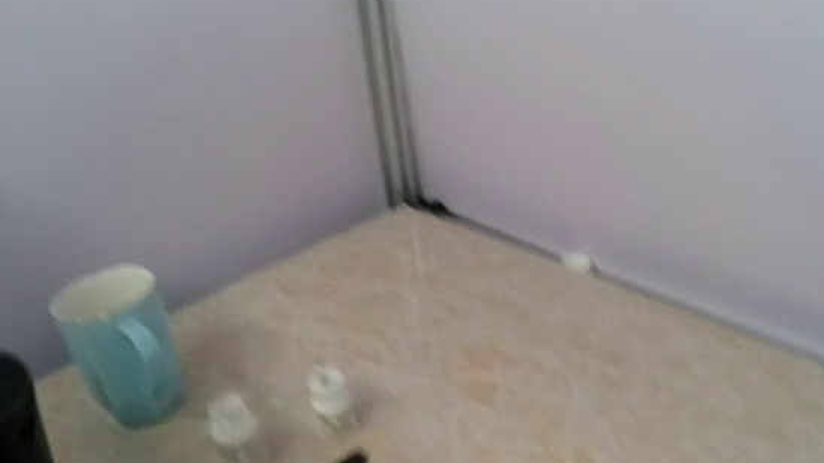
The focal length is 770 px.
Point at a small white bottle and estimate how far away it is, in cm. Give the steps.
Location: (232, 420)
Endpoints: (216, 442), (257, 424)
Size in the image = √((257 − 216)² + (442 − 424)²) = 45 px
True size ≈ 3.1 cm
Depth = focal length × true size / size in the image = 770 × 3.1 / 45 = 53.0 cm
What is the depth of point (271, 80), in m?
0.79
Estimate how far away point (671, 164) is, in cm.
64.9
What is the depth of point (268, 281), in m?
0.78
